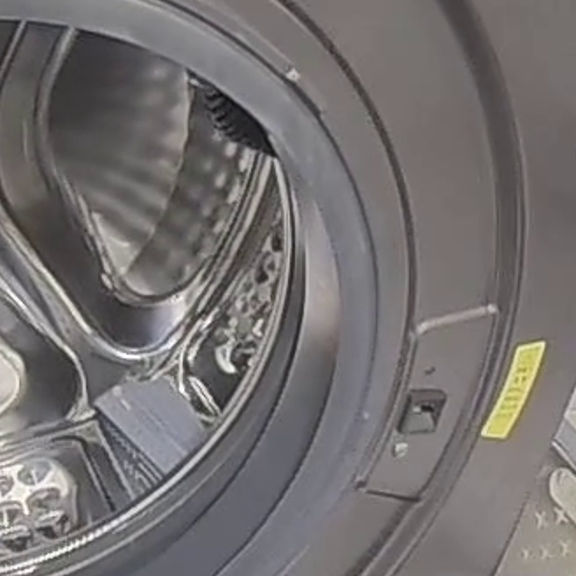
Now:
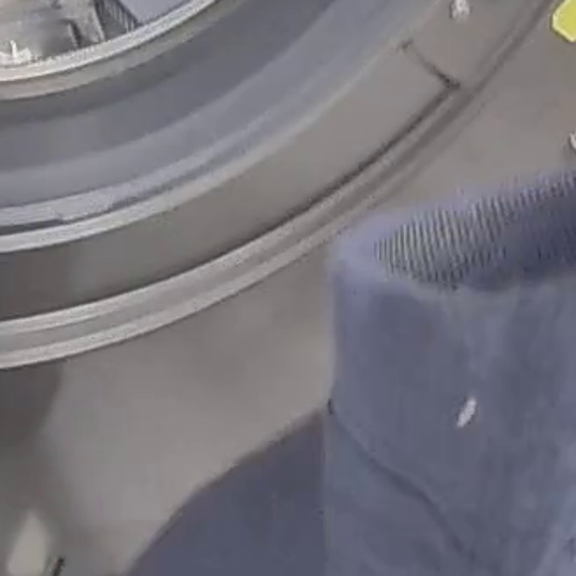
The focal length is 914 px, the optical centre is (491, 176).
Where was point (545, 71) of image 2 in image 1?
[489, 462]
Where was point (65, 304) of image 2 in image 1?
out of view
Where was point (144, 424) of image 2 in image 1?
out of view
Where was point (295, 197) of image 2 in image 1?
out of view
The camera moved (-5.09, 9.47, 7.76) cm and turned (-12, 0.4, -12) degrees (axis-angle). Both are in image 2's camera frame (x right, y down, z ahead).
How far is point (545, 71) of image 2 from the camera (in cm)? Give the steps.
In image 1: (489, 462)
Lens distortion: too large to triangulate
Depth by eye ≈ 40.6 cm
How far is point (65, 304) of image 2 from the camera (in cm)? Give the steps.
In image 1: out of view, so can't triangulate
Depth by eye ≈ 34.9 cm
